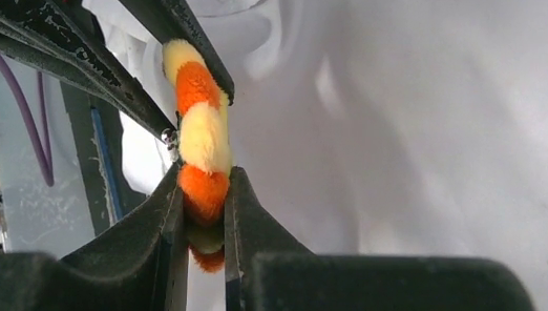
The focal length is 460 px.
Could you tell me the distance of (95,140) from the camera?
0.369 m

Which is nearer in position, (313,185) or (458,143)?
(458,143)

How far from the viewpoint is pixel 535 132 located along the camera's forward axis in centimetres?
13.5

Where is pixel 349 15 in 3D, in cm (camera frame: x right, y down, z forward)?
(2.8, -5.4, 17.5)

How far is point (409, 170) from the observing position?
0.166m

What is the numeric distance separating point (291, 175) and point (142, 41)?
0.457 feet

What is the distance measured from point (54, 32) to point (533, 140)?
135 millimetres

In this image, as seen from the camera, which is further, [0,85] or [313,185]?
[0,85]

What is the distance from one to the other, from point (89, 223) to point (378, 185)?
30.9 centimetres

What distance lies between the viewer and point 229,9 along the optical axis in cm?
21.6

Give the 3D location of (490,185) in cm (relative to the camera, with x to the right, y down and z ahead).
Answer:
(6.5, 0.9, 14.6)

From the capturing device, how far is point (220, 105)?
0.129m

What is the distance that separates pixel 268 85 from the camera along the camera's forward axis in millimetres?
209

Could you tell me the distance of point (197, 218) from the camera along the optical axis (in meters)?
0.099

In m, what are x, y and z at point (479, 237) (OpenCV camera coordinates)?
(0.063, 0.025, 0.151)

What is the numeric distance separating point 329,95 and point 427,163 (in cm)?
4.8

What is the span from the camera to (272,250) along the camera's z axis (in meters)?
0.080

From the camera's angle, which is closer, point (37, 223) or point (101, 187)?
point (101, 187)

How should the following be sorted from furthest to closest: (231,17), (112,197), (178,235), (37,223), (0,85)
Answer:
1. (0,85)
2. (37,223)
3. (112,197)
4. (231,17)
5. (178,235)

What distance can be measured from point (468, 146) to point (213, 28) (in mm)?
134

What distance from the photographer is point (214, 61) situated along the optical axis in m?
0.135

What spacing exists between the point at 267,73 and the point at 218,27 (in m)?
0.039

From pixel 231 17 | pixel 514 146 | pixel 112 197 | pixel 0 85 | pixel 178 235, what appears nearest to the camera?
pixel 178 235
